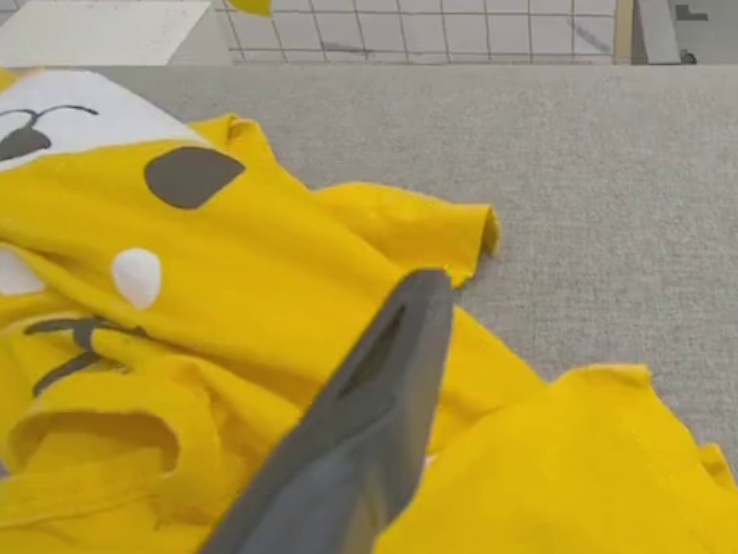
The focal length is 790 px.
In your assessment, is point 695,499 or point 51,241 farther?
point 51,241

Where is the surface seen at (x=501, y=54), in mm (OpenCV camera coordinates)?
(150, -258, 890)

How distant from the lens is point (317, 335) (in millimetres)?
237

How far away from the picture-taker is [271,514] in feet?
0.233

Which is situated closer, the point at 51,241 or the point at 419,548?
the point at 419,548

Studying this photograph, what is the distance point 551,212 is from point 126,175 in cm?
14.9

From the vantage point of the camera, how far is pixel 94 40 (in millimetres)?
910

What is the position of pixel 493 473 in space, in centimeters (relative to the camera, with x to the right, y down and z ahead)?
(3.0, 4.8, 19.3)

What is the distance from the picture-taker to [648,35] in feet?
2.916

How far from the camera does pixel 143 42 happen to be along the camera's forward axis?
89.5 cm

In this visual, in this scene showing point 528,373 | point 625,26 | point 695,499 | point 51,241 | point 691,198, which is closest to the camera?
point 695,499

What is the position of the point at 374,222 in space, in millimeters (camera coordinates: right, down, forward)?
(2, -18, 267)

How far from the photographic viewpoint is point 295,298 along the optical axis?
244 millimetres

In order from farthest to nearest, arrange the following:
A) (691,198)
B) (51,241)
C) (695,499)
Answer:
(691,198) → (51,241) → (695,499)

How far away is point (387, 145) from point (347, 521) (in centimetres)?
29.6

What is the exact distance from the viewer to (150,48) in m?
0.883

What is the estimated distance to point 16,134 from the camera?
301 millimetres

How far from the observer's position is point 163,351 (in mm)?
239

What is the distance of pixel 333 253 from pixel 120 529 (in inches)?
3.53

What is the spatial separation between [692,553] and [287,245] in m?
0.144

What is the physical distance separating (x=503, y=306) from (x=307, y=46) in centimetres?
74.5

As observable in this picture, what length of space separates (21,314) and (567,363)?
0.164 m
